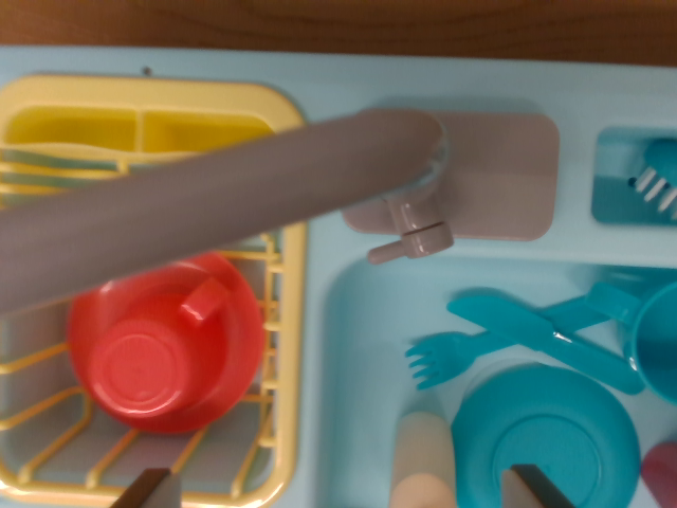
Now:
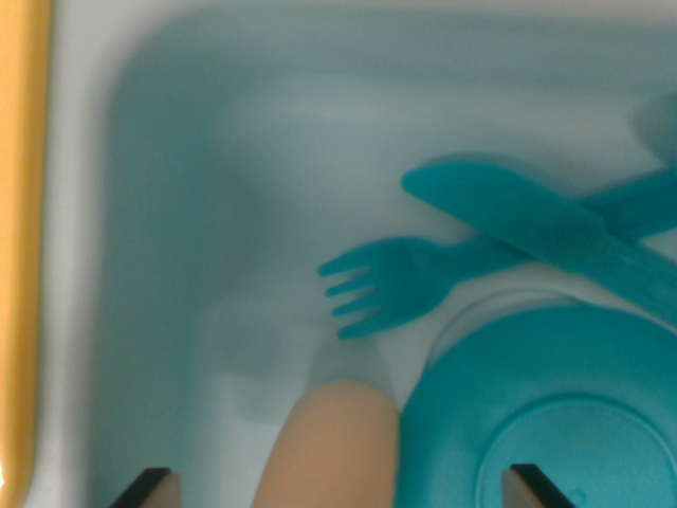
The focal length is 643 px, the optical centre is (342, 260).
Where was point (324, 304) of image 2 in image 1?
[408, 371]
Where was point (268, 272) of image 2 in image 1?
[376, 354]
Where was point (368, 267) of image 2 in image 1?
[430, 350]
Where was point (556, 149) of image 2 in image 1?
[527, 286]
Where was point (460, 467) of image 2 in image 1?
[484, 455]
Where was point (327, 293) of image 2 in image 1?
[409, 366]
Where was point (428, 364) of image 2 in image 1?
[464, 401]
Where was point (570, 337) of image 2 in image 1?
[538, 384]
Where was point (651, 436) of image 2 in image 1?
[582, 435]
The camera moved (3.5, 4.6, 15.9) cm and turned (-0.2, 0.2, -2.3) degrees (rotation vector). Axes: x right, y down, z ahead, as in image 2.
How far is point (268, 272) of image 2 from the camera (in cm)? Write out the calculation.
In image 1: (376, 354)
Lens distortion: small
Without the rotation = (376, 354) rotated by (0.2, -0.2, 2.3) degrees = (370, 353)
Shift in x = 370 - 268 = 102 px
Pixels from centre = 370 - 342 = 28 px
Depth = (focal length * move right - pixels from centre * move ahead) / shift = (643 * 3.5 - 28 * 15.9) / 102 = (2250.5 - 445.2) / 102 = 1805.3 / 102 = 17.7 cm
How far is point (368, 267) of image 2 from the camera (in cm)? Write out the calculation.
In image 1: (430, 350)
Lens distortion: small
Without the rotation = (430, 350) rotated by (0.2, -0.2, 2.3) degrees = (424, 351)
Shift in y = 351 - 267 = 84 px
Pixels from centre = 351 - 260 = 91 px
Depth = (focal length * move down - pixels from centre * move ahead) / shift = (643 * 4.6 - 91 * 15.9) / 84 = (2957.8 - 1446.9) / 84 = 1510.9 / 84 = 18.0 cm
